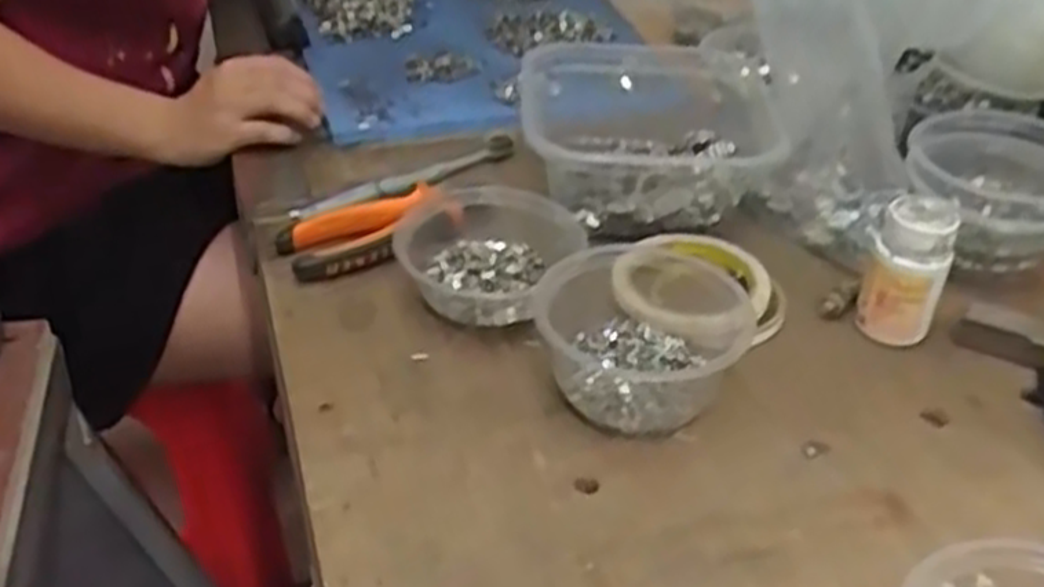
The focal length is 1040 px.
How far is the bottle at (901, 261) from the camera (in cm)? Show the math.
Edge pixels: (921, 194), (892, 346)
Real size ≈ 9.2 cm
Size in pixels = √((921 − 892)² + (346 − 194)²) = 155 px
Distance from the camera = focal length × real size / size in pixels = 1040 × 9.2 / 155 = 61.7 cm
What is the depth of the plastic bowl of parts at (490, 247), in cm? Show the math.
Edge pixels: (392, 246), (588, 246)
Real size ≈ 12.0 cm
Size in pixels = 588 − 392 = 196 px
Distance from the camera = focal length × real size / size in pixels = 1040 × 12.0 / 196 = 63.7 cm
